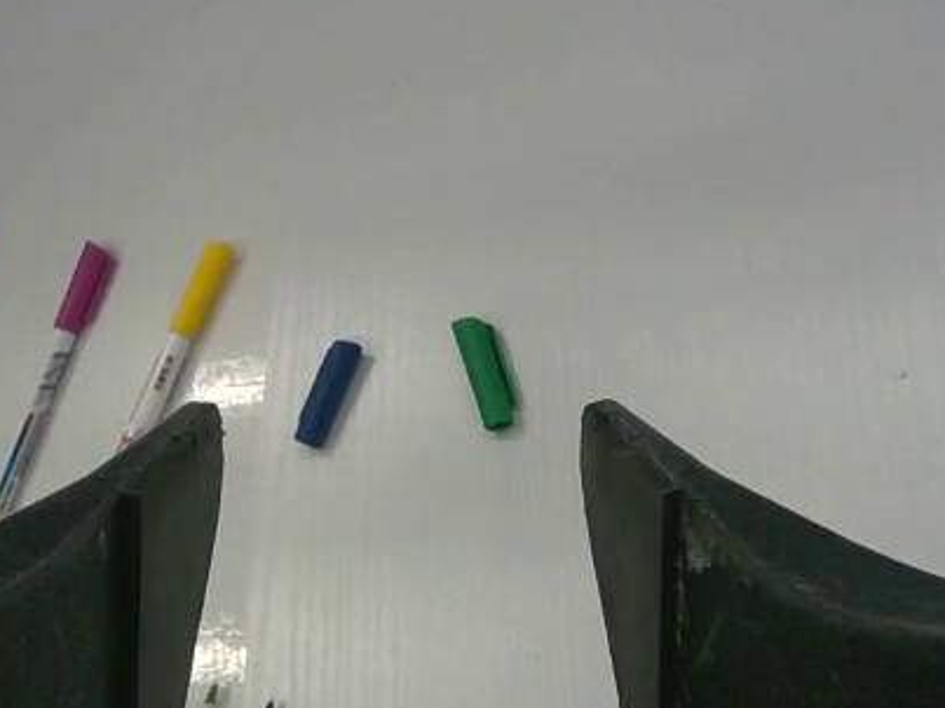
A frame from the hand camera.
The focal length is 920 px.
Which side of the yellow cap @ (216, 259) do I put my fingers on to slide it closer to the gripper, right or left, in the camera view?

Left

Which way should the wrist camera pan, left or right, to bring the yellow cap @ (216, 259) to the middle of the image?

Left

